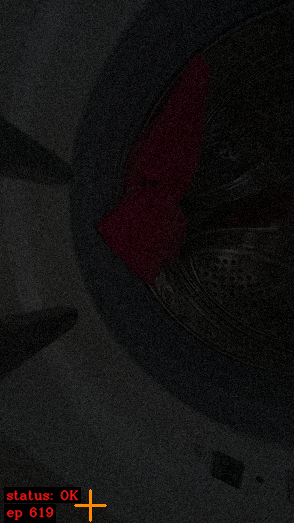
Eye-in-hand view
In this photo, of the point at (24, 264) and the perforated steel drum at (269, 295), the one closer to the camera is the point at (24, 264).
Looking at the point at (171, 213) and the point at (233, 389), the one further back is the point at (171, 213).
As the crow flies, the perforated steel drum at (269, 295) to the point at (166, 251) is 194 millimetres.
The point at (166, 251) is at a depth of 333 millimetres.
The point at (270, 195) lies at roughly 466 millimetres from the camera.
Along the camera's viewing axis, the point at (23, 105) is 275 millimetres out.
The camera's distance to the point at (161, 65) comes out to 239 millimetres.
